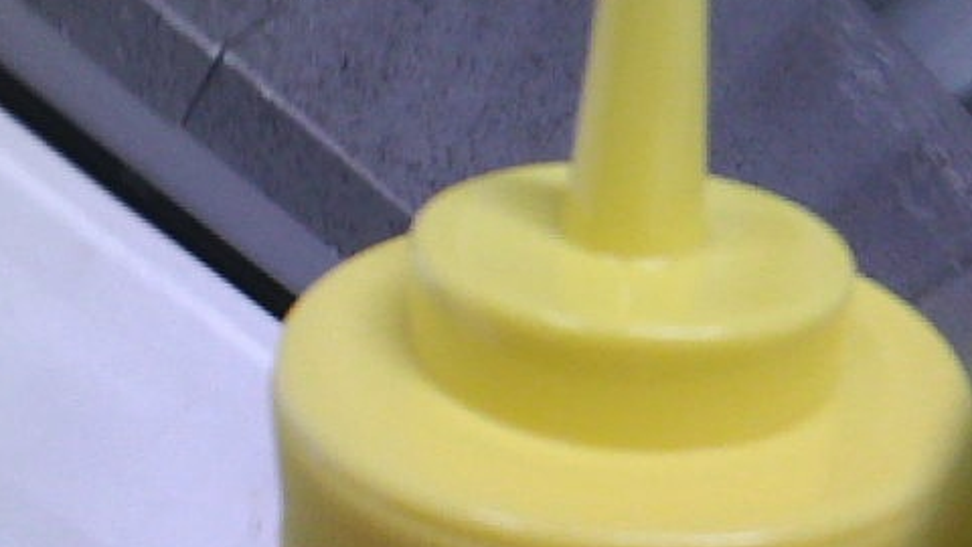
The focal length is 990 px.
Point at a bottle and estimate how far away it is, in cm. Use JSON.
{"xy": [618, 440], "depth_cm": 6.9}
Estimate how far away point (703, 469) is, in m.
0.069
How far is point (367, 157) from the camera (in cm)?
36.8
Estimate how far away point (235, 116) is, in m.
0.360
